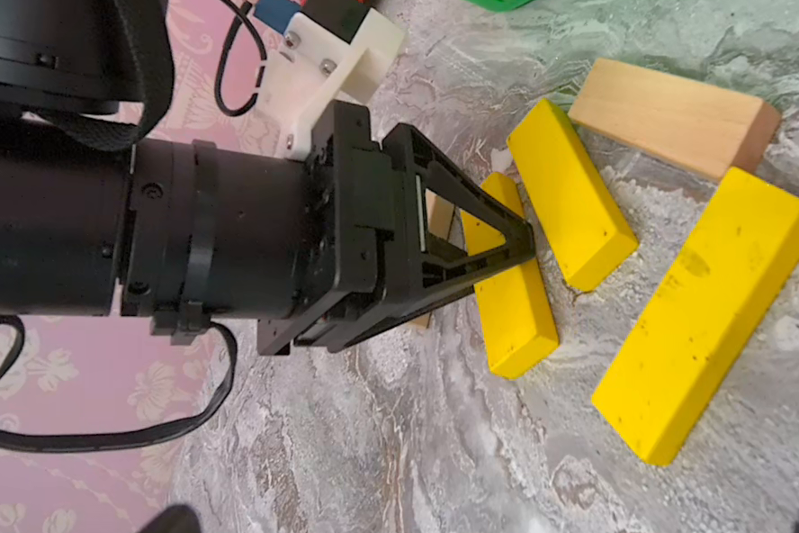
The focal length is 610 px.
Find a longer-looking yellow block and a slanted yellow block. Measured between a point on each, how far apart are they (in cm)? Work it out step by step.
Longer-looking yellow block: pixel (754, 232), depth ≈ 18.9 cm
Slanted yellow block: pixel (592, 239), depth ≈ 23.9 cm
Difference across the image ≈ 4.2 cm
Depth difference = 23.9 - 18.9 = 5.0 cm
Straight-line distance = √(difference across the image² + depth difference²) = √(4.2² + 5.0²) = 6.5 cm
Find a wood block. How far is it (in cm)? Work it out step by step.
Position in the image: (706, 127)
Opposite edges: (661, 157), (687, 79)
Apparent span = √((687 - 661)² + (157 - 79)²) = 82 px
Real span ≈ 3.0 cm
Depth = focal length · real span / apparent span = 610 · 3.0 / 82 = 22.3 cm
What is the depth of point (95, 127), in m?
0.186
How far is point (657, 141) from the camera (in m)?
0.232
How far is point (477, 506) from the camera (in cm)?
25.6
